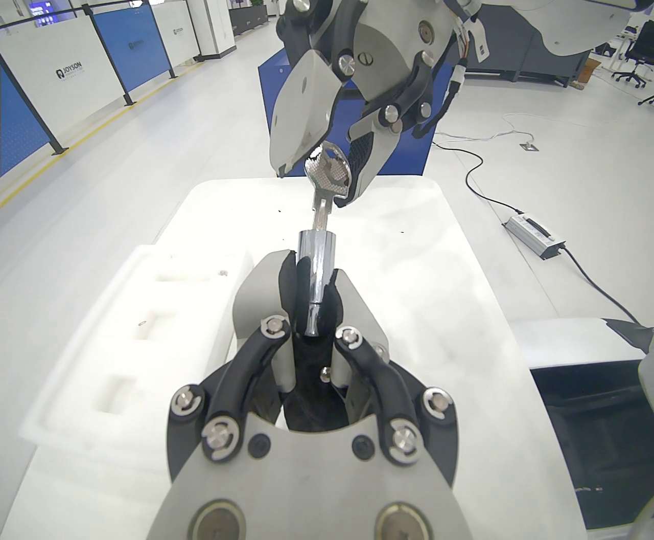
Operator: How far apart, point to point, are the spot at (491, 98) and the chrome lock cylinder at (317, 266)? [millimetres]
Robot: Measured point to point, the spot at (491, 98) and the chrome lock cylinder at (317, 266) are 3888 millimetres apart.
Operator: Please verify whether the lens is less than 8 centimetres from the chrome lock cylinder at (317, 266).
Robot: no
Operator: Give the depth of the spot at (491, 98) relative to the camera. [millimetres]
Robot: In camera coordinates, the spot at (491, 98) has a depth of 2681 millimetres.
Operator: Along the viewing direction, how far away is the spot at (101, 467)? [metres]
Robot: From the lens, the spot at (101, 467) is about 0.243 metres away.
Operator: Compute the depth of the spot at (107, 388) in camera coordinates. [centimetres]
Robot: In this image, the depth of the spot at (107, 388) is roughly 27.8 centimetres.
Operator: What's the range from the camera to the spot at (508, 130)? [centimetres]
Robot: The spot at (508, 130) appears at a camera distance of 212.1 centimetres.
